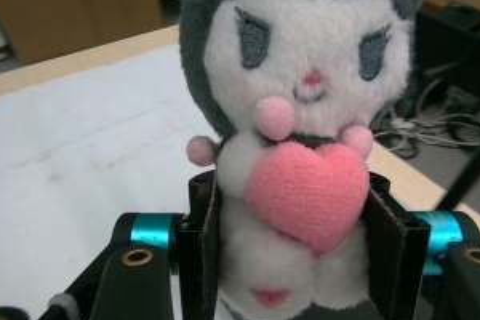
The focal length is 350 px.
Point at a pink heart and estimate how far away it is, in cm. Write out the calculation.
Pixel: (308, 189)
Endpoints: (264, 159), (357, 215)
Size in the image = √((357 - 264)² + (215 - 159)²) = 109 px
True size ≈ 2.6 cm
Distance from the camera = focal length · true size / size in the image = 350 · 2.6 / 109 = 8.3 cm
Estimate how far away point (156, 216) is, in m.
0.084
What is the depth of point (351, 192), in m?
0.080
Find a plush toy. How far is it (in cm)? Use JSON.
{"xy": [295, 58], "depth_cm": 7.5}
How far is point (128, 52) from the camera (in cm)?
53.1
